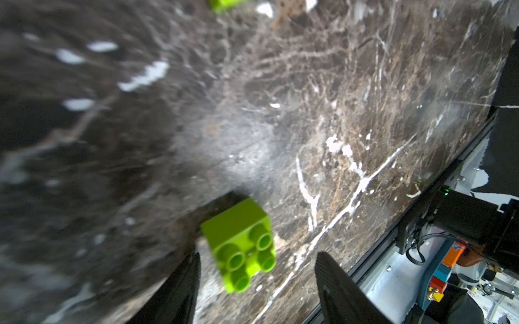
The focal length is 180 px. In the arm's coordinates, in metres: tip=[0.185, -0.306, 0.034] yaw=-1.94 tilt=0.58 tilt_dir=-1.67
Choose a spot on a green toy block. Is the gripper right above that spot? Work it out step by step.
Green toy block: at (238, 231)
Going straight down, the gripper lands at: (255, 260)
Gap right in the image ≈ -0.007 m
Gap up in the image ≈ 0.019 m
Image right, in the arm's axes = (cos(yaw), sin(yaw)) = (cos(-1.94), sin(-1.94)) = (-0.361, -0.933)
Image up, in the arm's axes = (-sin(yaw), cos(yaw)) = (0.933, -0.361)
Move = gap right × image right + gap up × image up = -0.007 × (-0.361, -0.933) + 0.019 × (0.933, -0.361) = (0.020, 0.000) m
Target = tip + move = (0.185, -0.306) + (0.020, 0.000) = (0.205, -0.306) m
Distance to move = √(0.020² + 0.000²) = 0.02000 m
Lined up (within 0.02 m)? 0.02000 ≥ 0.02, so no
